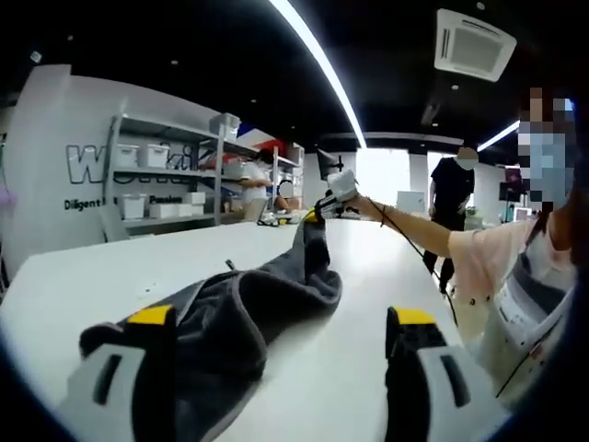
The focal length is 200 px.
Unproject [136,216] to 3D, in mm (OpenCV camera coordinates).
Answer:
(-1683, -49, 1670)

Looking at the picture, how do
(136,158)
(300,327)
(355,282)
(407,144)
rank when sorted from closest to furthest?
(300,327)
(355,282)
(136,158)
(407,144)

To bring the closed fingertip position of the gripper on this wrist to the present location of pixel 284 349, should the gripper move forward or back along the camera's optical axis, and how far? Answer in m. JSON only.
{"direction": "forward", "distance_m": 0.097}

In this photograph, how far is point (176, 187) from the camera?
2539mm

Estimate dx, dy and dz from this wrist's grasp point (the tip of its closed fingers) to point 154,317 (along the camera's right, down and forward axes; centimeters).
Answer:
(-7.5, 0.5, -4.3)

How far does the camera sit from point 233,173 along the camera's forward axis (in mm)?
3129

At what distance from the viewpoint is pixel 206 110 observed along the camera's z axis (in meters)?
2.84

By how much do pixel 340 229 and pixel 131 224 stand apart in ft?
6.37

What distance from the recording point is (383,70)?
6.597 feet

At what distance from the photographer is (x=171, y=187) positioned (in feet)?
8.07

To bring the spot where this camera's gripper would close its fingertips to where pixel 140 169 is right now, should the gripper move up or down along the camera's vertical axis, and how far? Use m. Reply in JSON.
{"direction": "up", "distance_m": 0.566}

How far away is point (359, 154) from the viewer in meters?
5.70

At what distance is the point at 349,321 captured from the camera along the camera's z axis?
283 millimetres

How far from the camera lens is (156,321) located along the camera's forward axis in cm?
7.8

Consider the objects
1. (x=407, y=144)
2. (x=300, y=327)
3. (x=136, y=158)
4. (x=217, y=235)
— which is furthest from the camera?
(x=407, y=144)

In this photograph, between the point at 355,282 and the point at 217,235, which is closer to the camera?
the point at 355,282

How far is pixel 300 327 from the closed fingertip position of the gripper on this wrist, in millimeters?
192

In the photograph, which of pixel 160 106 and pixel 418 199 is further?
pixel 418 199

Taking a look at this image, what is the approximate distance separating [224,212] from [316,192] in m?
3.93

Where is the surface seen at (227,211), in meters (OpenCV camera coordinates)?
(-0.907, -0.149, 2.820)

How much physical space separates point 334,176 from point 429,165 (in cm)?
610.1

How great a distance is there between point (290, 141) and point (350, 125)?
1.88 meters

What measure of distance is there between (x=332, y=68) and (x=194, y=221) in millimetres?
2894

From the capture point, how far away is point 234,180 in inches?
112.36

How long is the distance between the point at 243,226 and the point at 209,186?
2.14 m

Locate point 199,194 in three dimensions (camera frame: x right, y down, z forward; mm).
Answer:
(-1173, -350, 2356)

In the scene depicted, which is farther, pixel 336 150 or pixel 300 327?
pixel 336 150
